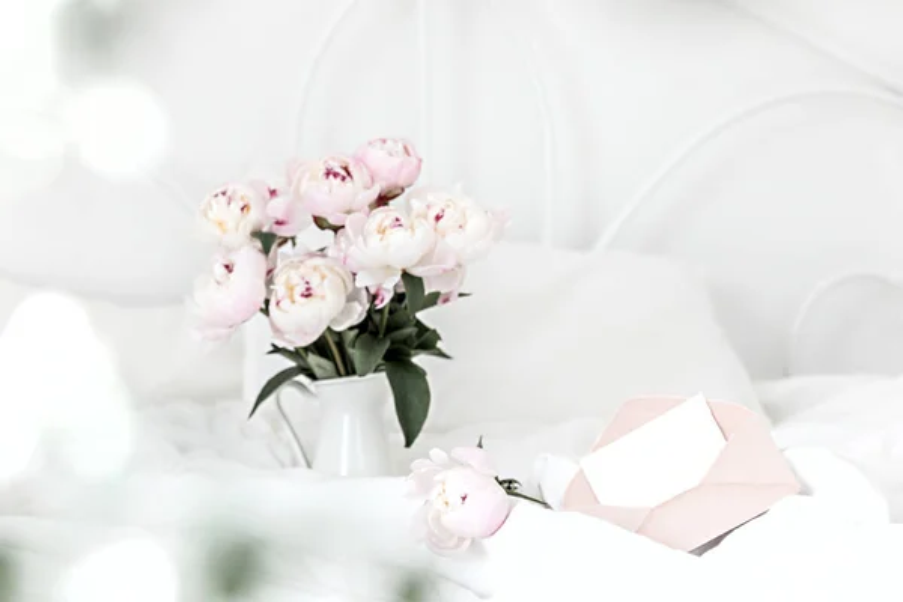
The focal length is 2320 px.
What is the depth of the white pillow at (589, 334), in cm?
262.2
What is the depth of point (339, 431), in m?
2.253
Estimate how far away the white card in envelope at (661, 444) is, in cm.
204.6
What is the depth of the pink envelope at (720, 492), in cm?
197.6
